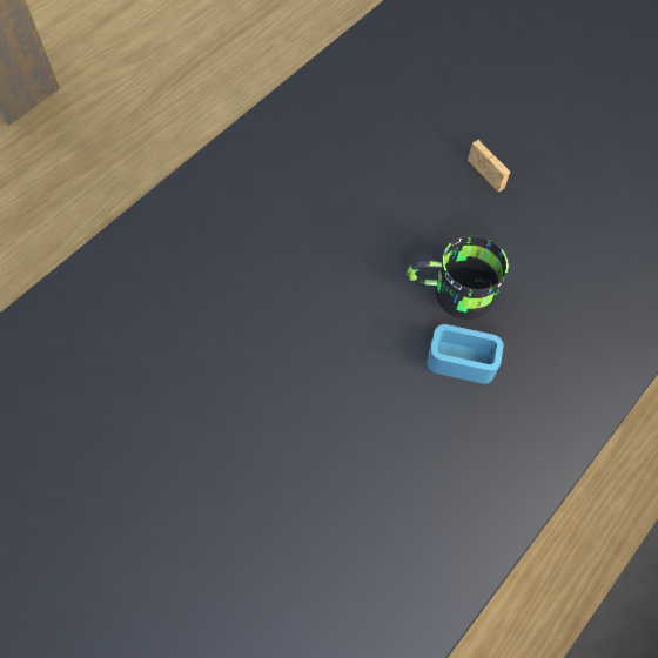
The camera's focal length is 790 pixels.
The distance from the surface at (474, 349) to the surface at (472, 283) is 0.100 m.
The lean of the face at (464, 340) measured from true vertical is 2°.
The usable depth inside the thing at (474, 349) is 0.032 m.
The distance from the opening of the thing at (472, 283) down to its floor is 0.072 m.
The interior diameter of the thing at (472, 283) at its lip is 0.077 m.
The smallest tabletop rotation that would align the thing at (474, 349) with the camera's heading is 79°.
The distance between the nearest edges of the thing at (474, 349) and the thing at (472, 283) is 0.035 m.
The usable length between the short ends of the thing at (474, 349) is 0.070 m.
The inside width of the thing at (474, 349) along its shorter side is 0.034 m.
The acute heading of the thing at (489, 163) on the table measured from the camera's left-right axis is 56°.
